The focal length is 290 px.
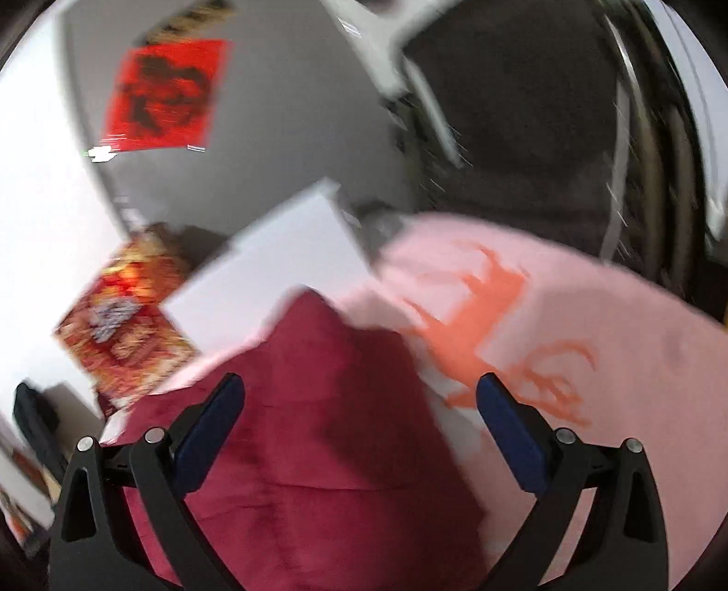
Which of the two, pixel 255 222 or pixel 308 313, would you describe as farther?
pixel 255 222

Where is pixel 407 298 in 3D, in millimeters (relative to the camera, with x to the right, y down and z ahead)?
(51, 4, 332)

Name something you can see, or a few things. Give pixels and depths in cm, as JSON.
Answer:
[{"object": "red paper square", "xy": [168, 94], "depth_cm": 47.2}, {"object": "pink sheet", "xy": [594, 327], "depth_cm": 16.6}]

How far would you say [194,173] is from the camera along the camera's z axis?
588 mm

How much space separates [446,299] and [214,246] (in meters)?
0.63

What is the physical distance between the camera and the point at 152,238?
444mm

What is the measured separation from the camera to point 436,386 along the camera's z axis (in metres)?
0.21

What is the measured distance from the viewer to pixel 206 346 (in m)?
0.46

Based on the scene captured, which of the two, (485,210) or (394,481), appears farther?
(485,210)

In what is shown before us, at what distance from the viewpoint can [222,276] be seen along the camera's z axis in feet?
1.30

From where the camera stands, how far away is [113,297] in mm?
431

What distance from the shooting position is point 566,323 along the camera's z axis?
185 mm

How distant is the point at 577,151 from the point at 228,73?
79.1 cm

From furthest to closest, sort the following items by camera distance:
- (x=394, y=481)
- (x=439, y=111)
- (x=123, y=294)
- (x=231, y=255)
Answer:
(x=439, y=111) → (x=123, y=294) → (x=231, y=255) → (x=394, y=481)

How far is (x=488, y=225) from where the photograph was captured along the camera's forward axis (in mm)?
356

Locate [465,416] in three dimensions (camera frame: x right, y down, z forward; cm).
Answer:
(7.1, 8.4, 17.7)

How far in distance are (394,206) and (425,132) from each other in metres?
0.24

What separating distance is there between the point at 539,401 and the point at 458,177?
0.48m
